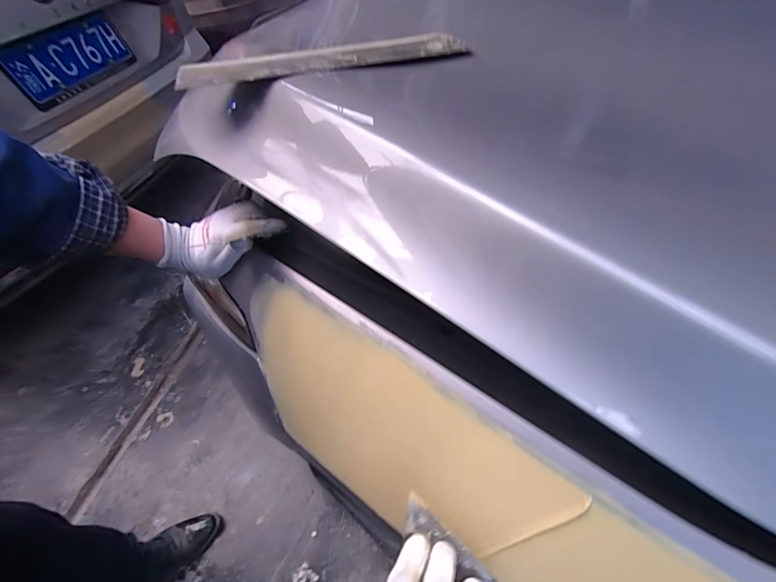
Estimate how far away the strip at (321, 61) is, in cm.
44.2
